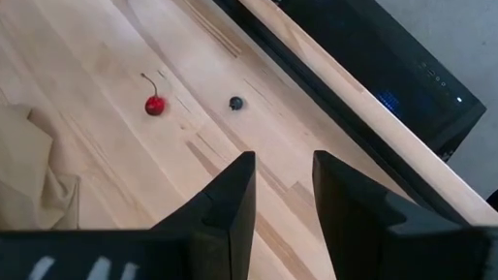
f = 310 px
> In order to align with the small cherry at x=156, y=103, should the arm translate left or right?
Left.
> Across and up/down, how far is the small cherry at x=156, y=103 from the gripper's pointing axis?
0.131 m left / 0.067 m down.
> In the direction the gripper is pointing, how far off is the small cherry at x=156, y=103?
0.256 m.
